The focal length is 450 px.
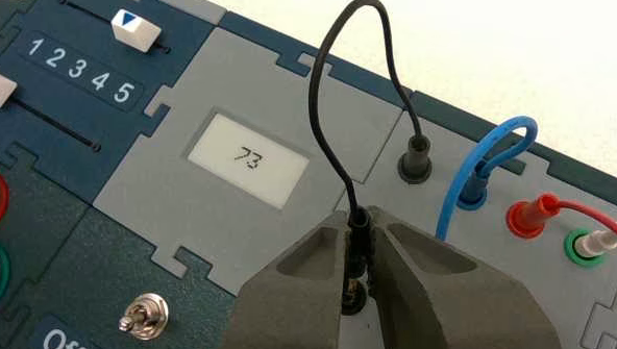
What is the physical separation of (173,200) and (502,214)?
135 millimetres

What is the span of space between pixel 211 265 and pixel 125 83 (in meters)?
0.097

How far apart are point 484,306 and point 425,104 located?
123 mm

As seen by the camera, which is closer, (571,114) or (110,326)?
(110,326)

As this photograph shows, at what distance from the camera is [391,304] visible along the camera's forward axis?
0.114 m

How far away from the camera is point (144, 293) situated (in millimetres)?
183

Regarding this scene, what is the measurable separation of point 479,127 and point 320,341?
13.7 centimetres

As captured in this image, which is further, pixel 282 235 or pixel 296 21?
pixel 296 21

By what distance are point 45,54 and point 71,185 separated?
7.4 cm

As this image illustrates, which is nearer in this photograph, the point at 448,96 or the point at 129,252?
the point at 129,252

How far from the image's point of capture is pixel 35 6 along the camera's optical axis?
0.767 feet

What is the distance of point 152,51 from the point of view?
0.215 meters

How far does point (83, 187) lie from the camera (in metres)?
0.200

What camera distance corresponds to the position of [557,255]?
16.3cm

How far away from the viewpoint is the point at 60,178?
20.3cm

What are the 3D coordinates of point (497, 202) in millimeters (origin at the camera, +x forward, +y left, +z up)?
(171, -74, -11)

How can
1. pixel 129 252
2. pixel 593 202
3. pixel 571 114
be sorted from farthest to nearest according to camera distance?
pixel 571 114 > pixel 129 252 > pixel 593 202

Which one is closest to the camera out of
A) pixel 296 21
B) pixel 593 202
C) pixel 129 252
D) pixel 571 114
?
pixel 593 202

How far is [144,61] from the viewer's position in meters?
0.214

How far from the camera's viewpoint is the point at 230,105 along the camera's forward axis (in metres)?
0.201

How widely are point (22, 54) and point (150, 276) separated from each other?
0.136 metres

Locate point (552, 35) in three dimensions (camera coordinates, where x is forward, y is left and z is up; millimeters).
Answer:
(277, -161, 91)

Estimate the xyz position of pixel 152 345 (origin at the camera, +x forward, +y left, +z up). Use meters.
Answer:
(0.177, 0.059, -0.065)
